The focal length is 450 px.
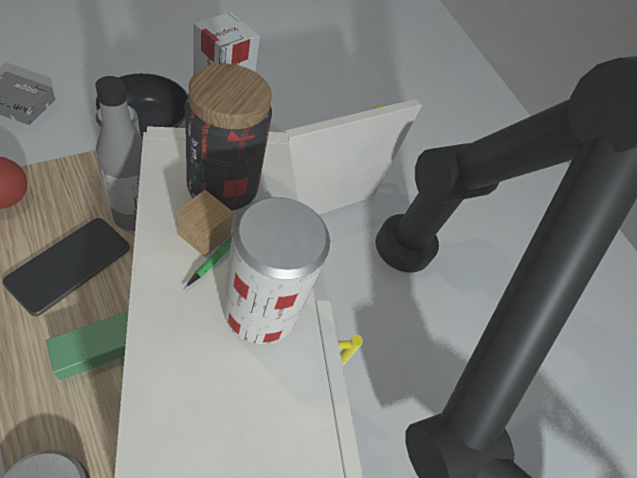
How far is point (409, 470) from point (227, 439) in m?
0.301

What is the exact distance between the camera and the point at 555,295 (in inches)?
15.48

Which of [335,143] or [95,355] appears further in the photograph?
[335,143]

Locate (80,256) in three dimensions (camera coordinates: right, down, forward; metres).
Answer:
(-0.323, 0.023, 0.576)

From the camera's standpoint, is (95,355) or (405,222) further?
(405,222)

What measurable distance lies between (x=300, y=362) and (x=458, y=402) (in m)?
0.173

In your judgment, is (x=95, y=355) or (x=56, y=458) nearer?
(x=56, y=458)

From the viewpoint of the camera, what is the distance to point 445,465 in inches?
16.63

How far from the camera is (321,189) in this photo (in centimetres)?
65.7

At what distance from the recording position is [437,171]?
555 millimetres

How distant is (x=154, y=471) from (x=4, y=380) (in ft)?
0.989

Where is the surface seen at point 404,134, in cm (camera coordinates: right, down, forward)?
(12.1, -15.1, 65.2)

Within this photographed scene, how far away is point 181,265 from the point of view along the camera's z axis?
0.397m

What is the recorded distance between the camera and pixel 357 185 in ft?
2.316

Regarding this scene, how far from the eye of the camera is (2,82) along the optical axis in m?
0.692

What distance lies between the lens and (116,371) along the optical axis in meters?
0.515

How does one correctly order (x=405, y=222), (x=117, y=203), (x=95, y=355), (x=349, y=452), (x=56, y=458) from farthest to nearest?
(x=405, y=222) > (x=117, y=203) > (x=95, y=355) > (x=56, y=458) > (x=349, y=452)

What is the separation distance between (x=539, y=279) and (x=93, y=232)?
0.544m

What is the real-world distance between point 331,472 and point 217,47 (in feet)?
1.717

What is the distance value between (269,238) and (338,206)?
1.478 feet

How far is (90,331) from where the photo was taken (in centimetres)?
50.4

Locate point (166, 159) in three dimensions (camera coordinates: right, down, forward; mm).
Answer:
(-162, -85, 461)

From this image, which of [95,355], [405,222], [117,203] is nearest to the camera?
[95,355]
